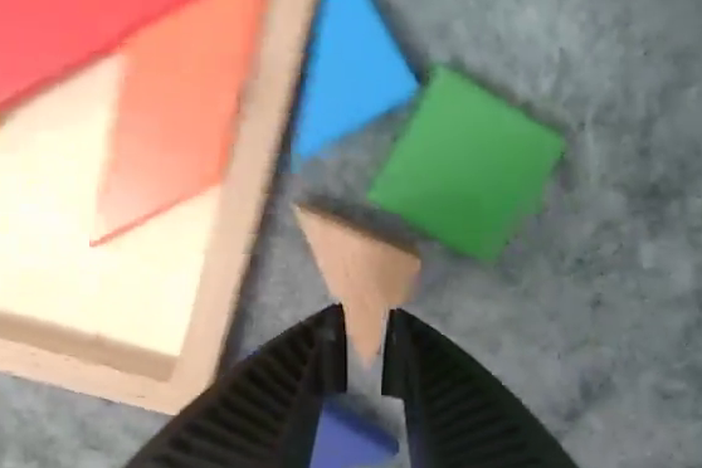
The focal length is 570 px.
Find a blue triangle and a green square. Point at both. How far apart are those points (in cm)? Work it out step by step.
Blue triangle: at (346, 64), depth ≈ 12.6 cm
Green square: at (468, 161), depth ≈ 13.3 cm
Gap across the image ≈ 3.5 cm
Depth gap = 13.3 − 12.6 = 0.7 cm
Total distance = √(gap across the image² + depth gap²) = √(3.5² + 0.7²) = 3.6 cm
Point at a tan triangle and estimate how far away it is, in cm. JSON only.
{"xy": [354, 262], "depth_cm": 13.8}
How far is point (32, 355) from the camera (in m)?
0.136
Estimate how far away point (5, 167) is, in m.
0.133
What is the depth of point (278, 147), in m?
0.138
